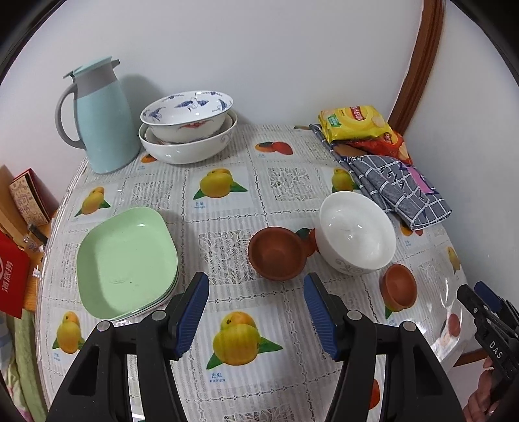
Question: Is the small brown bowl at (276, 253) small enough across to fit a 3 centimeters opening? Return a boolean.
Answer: false

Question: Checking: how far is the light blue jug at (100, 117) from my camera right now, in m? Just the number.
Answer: 0.233

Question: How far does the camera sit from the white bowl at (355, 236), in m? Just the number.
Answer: 0.284

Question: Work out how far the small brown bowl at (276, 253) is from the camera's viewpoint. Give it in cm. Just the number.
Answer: 25.3

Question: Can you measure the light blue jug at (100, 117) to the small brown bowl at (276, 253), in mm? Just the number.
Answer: 381

